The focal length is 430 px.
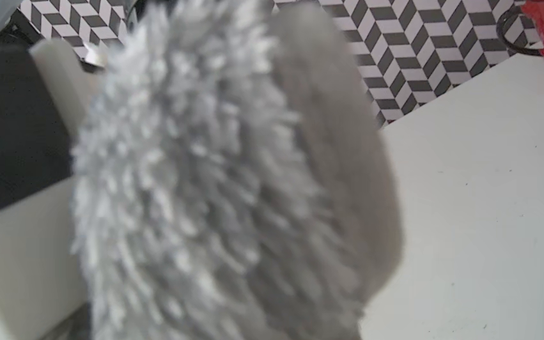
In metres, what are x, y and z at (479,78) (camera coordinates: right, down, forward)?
(0.257, -0.109, 0.625)

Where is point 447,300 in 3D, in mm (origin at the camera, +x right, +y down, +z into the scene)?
(151, 110, 423)

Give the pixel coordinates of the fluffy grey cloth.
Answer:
[205,219]

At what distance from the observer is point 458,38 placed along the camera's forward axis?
62.2 centimetres

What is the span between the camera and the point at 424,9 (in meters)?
0.604

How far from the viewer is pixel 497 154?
1.689 ft

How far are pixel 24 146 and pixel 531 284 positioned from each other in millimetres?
421

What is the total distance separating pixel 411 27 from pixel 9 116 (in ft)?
2.027

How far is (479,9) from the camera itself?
59.9 centimetres

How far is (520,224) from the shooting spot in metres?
0.442

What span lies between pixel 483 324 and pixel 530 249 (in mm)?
77

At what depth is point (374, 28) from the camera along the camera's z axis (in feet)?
2.036

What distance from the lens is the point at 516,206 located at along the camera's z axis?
0.457 m

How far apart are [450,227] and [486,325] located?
0.365ft

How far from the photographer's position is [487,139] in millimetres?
541
